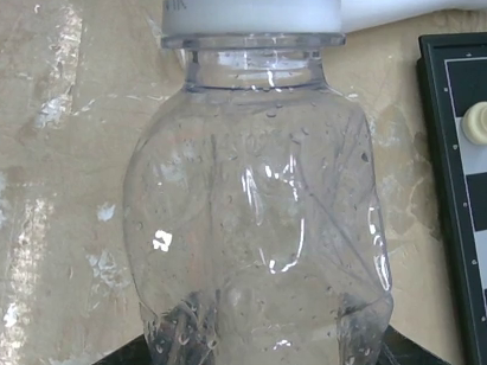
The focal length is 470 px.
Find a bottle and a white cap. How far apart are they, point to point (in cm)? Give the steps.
Bottle: at (254, 235), depth ≈ 7.3 cm
White cap: at (228, 14), depth ≈ 7.0 cm
Difference in the image plane ≈ 3.4 cm
Depth difference = 7.3 - 7.0 = 0.3 cm
Distance = √(difference in the image plane² + depth difference²) = √(3.4² + 0.3²) = 3.4 cm
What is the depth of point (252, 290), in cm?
7.3
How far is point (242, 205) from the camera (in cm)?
7.3
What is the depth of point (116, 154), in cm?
25.1
